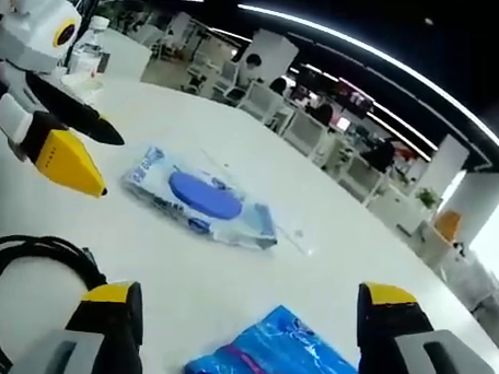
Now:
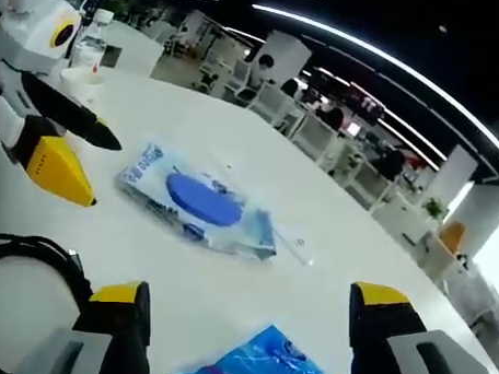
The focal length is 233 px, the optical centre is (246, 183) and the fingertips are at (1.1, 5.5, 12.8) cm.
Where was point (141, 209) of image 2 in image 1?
[147, 206]
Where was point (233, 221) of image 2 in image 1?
[234, 215]
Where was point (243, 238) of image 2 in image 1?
[246, 229]
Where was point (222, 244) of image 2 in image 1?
[226, 236]
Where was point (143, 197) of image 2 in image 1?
[149, 195]
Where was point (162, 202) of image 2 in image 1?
[167, 199]
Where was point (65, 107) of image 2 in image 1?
[68, 106]
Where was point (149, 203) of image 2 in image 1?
[154, 201]
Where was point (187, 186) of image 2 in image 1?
[189, 184]
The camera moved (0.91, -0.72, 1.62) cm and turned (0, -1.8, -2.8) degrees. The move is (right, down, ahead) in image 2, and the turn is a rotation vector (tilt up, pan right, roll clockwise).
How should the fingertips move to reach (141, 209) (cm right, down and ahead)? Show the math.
Match in image 1: (147, 206)
Lens distortion: too large to triangulate
Depth ≈ 25.1 cm
Right of the camera ≈ -12.2 cm
Down from the camera ≈ 3.1 cm
From the fingertips = (right, down, depth) - fingertips = (-12.2, 3.1, 25.1) - (1.1, 5.5, 12.8) = (-13.3, -2.4, 12.3) cm
Would the fingertips close on that exact spot? no
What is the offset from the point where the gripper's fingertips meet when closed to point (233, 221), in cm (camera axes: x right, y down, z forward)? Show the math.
Match in image 1: (234, 215)
Lens distortion: small
Without the rotation = (234, 215) rotated by (0, 1.8, 2.8) degrees = (240, 215)
Parallax in x = 240 - 233 = 7 px, too small to triangulate
Depth ≈ 30.4 cm
Right of the camera = (x - centre x) * depth / focal length = (233 - 246) * 30.4 / 233 = -1.7 cm
Down from the camera = (y - centre y) * depth / focal length = (221 - 183) * 30.4 / 233 = 5.0 cm
From the fingertips = (right, down, depth) - fingertips = (-1.7, 5.0, 30.4) - (1.1, 5.5, 12.8) = (-2.8, -0.5, 17.6) cm
Would the fingertips close on that exact spot? no
